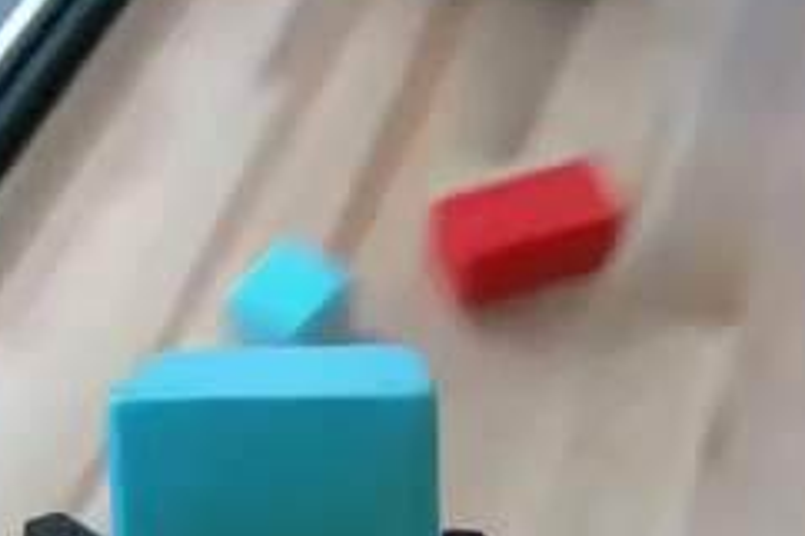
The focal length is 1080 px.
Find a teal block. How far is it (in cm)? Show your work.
Location: (274, 507)
Opposite edges: (114, 529), (437, 529)
Size in the image = 437 − 114 = 323 px
Physical size ≈ 2.9 cm
Depth = focal length × physical size / size in the image = 1080 × 2.9 / 323 = 9.7 cm
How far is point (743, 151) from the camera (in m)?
0.413
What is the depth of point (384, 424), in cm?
9.6
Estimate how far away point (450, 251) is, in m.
0.363
